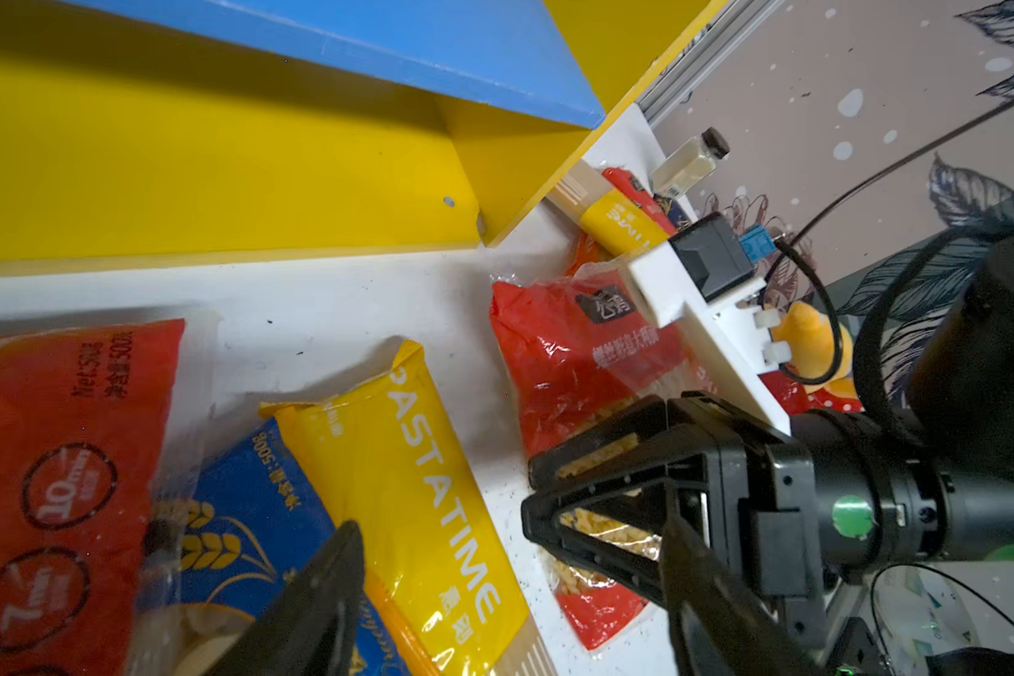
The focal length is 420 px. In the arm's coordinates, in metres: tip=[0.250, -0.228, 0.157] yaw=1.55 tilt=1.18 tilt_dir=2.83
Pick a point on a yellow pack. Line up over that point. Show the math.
Yellow pack: pixel (374, 447)
Going straight down, the gripper lands at: (331, 575)
Error right in the picture ≈ 0.004 m
Error up in the picture ≈ 0.051 m
Picture right, in the arm's axes = (cos(yaw), sin(yaw)) = (cos(1.55), sin(1.55)) = (0.021, 1.000)
Picture up, in the arm's axes = (-sin(yaw), cos(yaw)) = (-1.000, 0.021)
Move = error right × picture right + error up × picture up = 0.004 × (0.021, 1.000) + 0.051 × (-1.000, 0.021) = (-0.051, 0.005) m
Target = tip + move = (0.250, -0.228) + (-0.051, 0.005) = (0.199, -0.223) m
Distance to move = √((-0.051)² + 0.005²) = 0.051 m
Already lined up (within 0.02 m)? 0.051 ≥ 0.02, so no
